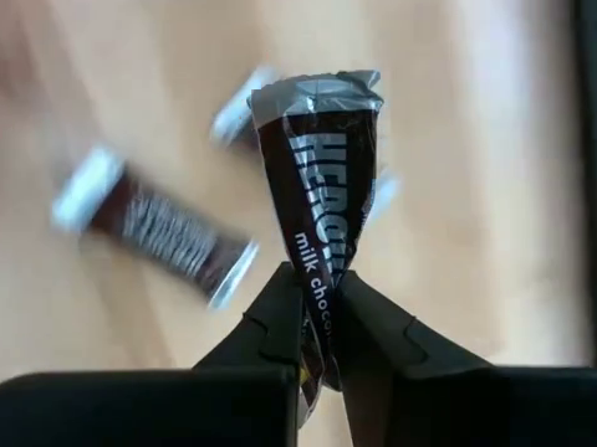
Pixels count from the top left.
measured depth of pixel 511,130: 21 cm.
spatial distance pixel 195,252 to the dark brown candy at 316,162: 10 cm.
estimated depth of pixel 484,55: 20 cm.
